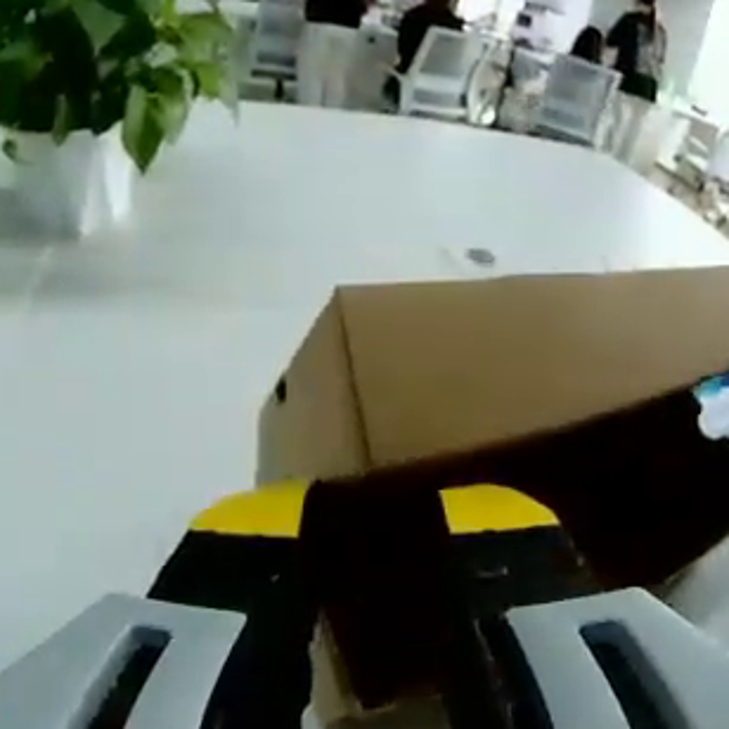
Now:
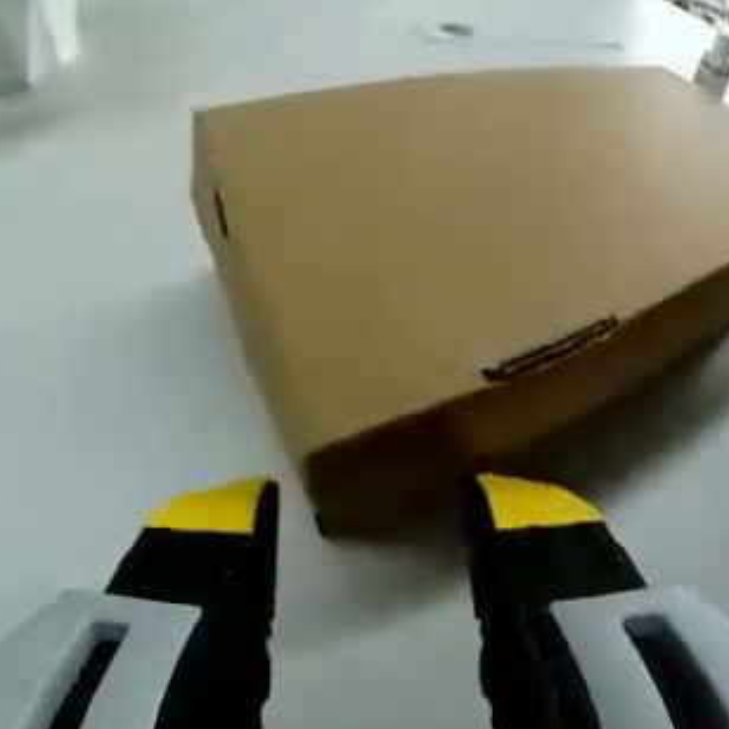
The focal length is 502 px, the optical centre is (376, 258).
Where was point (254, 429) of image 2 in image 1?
hidden
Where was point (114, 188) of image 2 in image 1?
[161, 388]
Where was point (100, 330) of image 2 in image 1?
[148, 525]
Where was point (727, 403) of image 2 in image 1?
hidden
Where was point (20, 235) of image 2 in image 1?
[71, 410]
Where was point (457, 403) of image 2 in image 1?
moved
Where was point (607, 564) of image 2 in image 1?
on the gripper
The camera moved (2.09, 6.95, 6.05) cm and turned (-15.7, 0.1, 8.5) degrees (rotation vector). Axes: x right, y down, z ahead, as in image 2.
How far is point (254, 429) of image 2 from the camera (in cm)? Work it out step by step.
In image 1: hidden, so can't triangulate
Depth ≈ 19.6 cm
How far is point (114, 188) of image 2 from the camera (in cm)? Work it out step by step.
In image 1: (161, 388)
Lens distortion: too large to triangulate
Depth ≈ 29.4 cm
